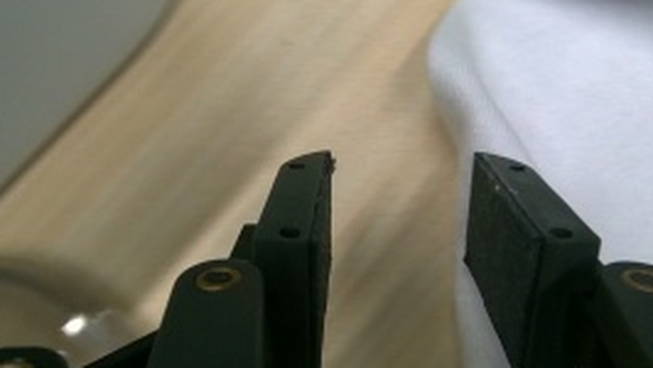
Between point (x=644, y=364) and point (x=3, y=204), the more distant from the lens is point (x=3, y=204).
Taking point (x=173, y=329) as the reference, point (x=558, y=145) is farther away by 0.055 m.
Looking at point (x=77, y=77) and point (x=560, y=347), the one further back is point (x=77, y=77).
Point (x=509, y=334) appears at a camera distance of 0.080 m.
From point (x=558, y=145) to point (x=173, y=329) it is 0.093 m.
The 3D distance between point (x=509, y=334) and point (x=77, y=77) comes to 0.107 m.
